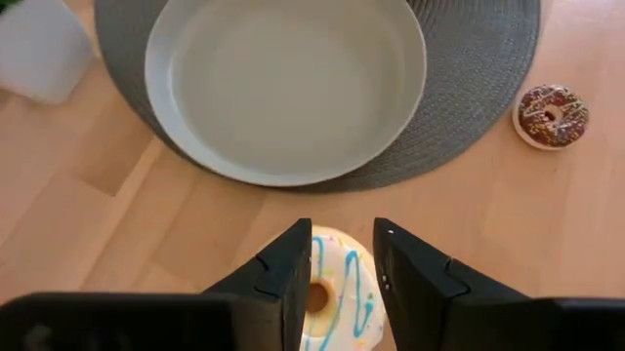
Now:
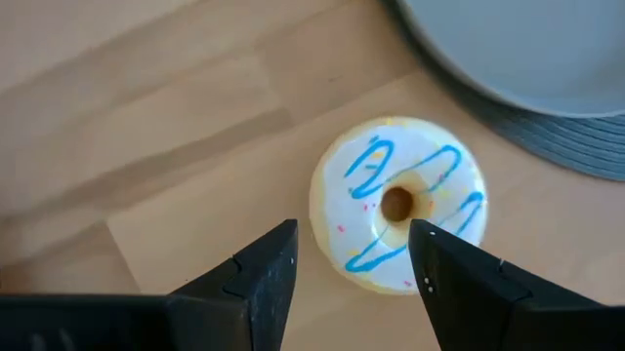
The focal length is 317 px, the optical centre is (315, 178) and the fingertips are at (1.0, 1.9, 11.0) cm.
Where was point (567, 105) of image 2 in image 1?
[384, 137]
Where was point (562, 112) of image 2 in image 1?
[384, 145]
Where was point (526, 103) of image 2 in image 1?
[361, 161]
